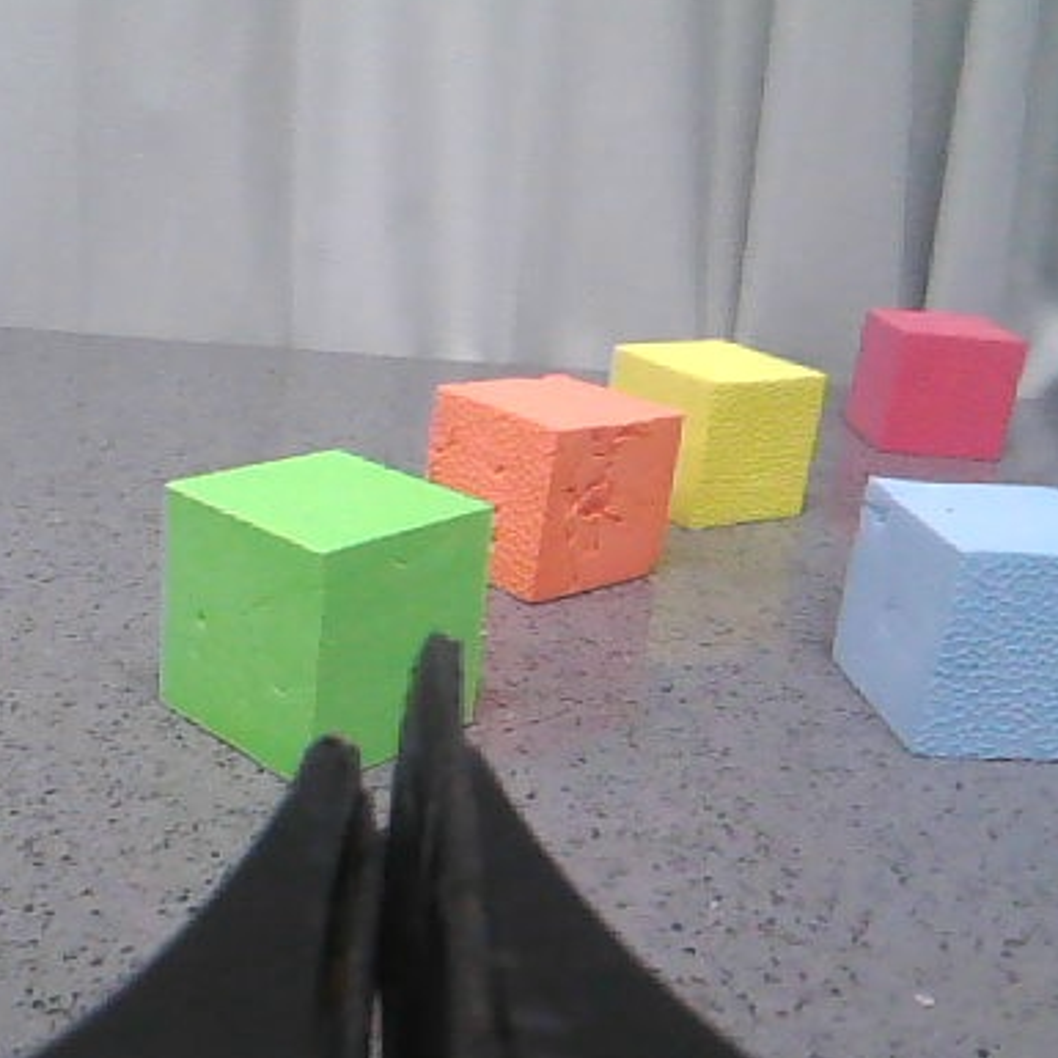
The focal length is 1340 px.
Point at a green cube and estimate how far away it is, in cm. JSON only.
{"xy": [317, 564], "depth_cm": 30.4}
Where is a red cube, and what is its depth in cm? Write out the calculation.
Location: (935, 380)
Edge pixels: (854, 366), (1013, 400)
Span in pixels = √((1013 - 854)² + (400 - 366)²) = 163 px
Real span ≈ 7.7 cm
Distance from the camera = focal length × real span / span in pixels = 1340 × 7.7 / 163 = 63.3 cm
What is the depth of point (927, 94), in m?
0.757
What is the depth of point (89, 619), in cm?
40.7
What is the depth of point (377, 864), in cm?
11.7
